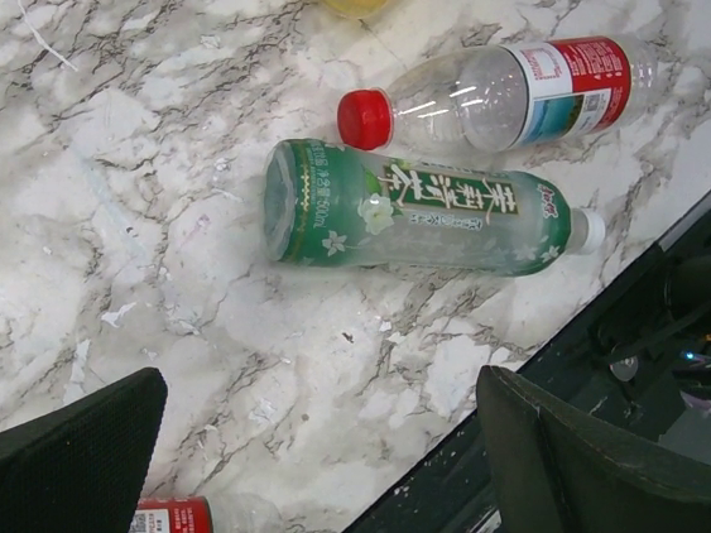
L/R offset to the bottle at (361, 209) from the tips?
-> Right: 1.6 centimetres.
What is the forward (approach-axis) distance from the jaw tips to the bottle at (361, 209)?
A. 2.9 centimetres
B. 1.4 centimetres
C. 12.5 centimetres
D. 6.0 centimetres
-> C. 12.5 centimetres
